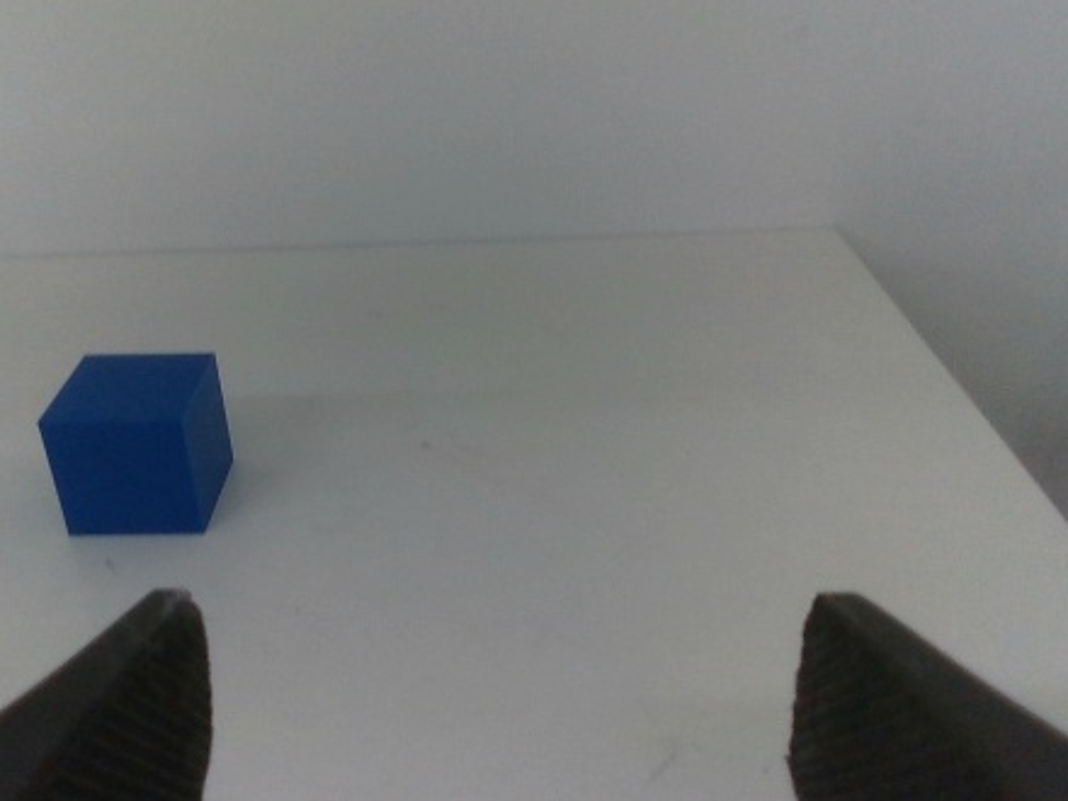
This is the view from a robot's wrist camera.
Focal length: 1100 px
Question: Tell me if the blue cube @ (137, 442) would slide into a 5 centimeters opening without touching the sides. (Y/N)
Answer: N

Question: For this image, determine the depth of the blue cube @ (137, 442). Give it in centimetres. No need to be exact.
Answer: 39 centimeters

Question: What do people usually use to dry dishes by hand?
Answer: A tea towel

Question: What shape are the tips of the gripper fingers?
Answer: Blunt and rounded

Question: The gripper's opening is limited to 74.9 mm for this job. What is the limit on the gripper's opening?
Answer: The gripper's opening is limited to 74.9 mm.

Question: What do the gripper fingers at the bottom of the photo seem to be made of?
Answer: They seem to be made of dark, ridged rubber or plastic.

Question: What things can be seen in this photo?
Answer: A blue cube and two dark gripper fingers on a white surface

